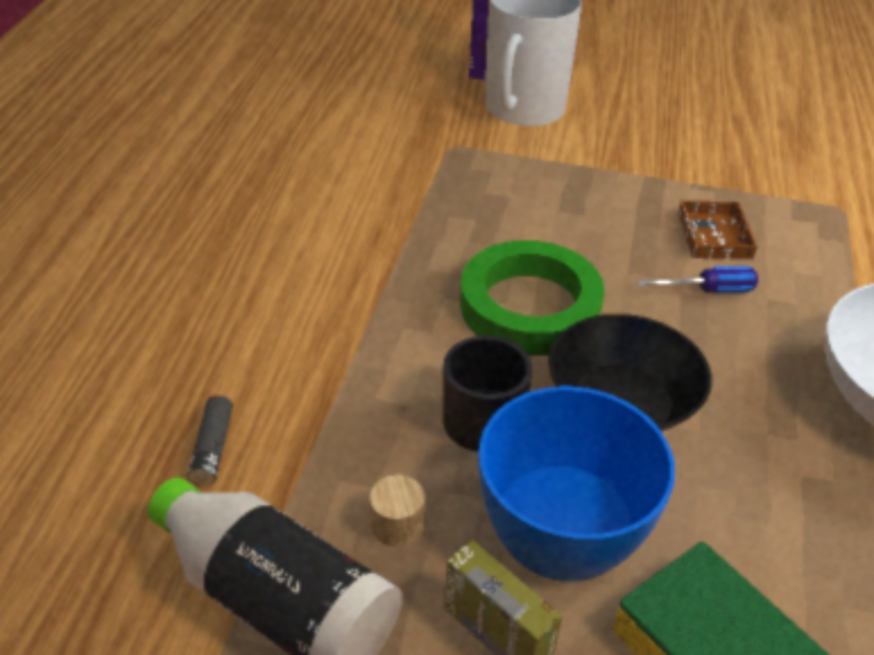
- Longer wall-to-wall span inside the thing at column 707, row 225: 0.06 m
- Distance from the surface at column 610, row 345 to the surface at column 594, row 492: 0.13 m
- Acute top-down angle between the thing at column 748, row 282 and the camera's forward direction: 84 deg
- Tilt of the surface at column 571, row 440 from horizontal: 74 deg
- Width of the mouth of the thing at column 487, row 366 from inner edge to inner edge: 0.05 m
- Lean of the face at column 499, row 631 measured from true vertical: 0 deg
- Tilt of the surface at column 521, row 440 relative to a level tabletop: 76 deg
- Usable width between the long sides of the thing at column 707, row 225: 0.05 m
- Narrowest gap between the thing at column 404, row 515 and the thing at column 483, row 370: 0.06 m
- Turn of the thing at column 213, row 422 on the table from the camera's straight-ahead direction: 0 deg
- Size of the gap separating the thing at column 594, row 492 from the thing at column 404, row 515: 0.04 m
